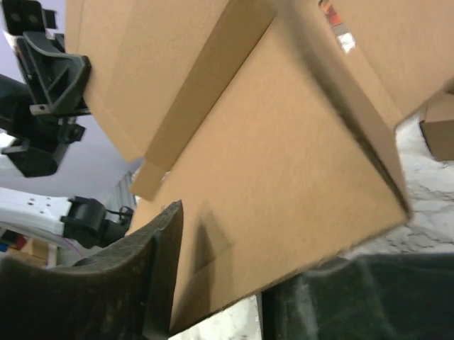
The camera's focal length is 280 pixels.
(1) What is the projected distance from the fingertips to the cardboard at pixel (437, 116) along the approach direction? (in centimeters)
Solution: 11.2 centimeters
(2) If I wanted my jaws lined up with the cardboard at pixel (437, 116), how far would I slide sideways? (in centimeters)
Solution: right 19.6 centimeters
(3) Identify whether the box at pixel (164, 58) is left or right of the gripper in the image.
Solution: left
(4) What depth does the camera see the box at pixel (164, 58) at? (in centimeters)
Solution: 20.0 centimeters
